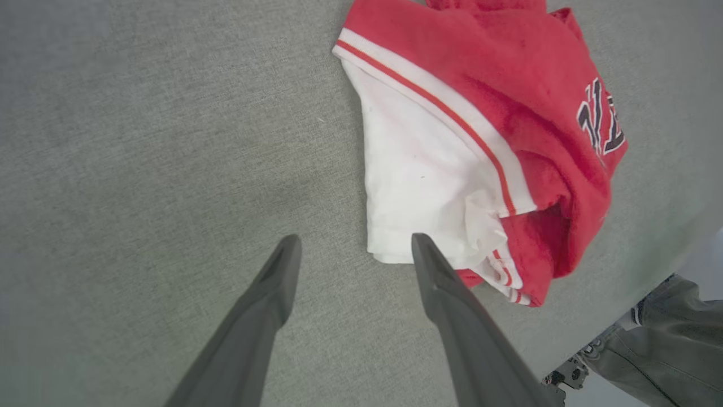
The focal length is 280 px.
Taking 7.4 inches as the threshold, is the spot at pixel (604, 42) beyond it from the camera? (Y/N) Y
Taking 3 inches as the threshold, is the white sleeve @ (418, 175) beyond it from the camera? (Y/N) Y
Taking 3 inches as the threshold, is the spot at pixel (404, 230) beyond it from the camera? (Y/N) Y
Taking 4 inches as the threshold, is the spot at pixel (153, 346) beyond it from the camera? (Y/N) Y
Taking 3 inches as the threshold, is the spot at pixel (470, 167) beyond it from the camera? (Y/N) Y
Taking 10 inches as the threshold, is the spot at pixel (164, 206) beyond it from the camera? (Y/N) N
I want to know how far the spot at pixel (92, 65) is from the white sleeve @ (418, 175). Give it in inches. 8.3
